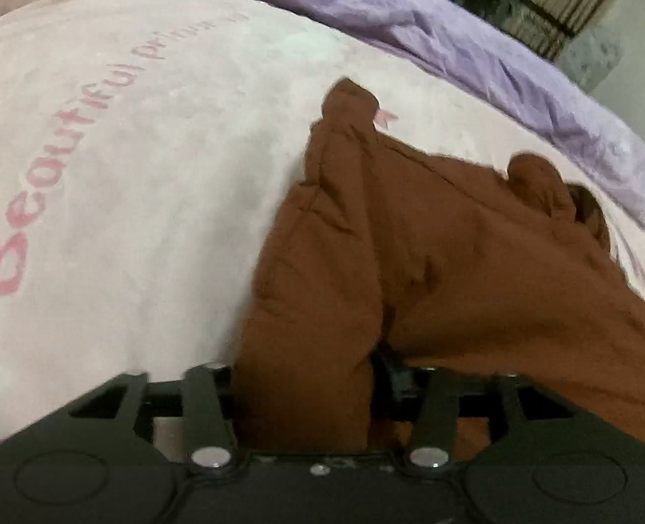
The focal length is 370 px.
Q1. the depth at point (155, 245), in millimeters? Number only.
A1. 186

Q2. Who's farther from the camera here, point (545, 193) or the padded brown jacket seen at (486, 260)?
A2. point (545, 193)

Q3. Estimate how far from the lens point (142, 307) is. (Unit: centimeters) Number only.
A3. 16.4

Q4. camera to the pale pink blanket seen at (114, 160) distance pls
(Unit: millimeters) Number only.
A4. 207

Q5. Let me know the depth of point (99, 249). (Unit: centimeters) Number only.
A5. 17.1

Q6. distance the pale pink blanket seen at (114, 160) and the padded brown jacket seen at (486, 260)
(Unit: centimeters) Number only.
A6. 23.1

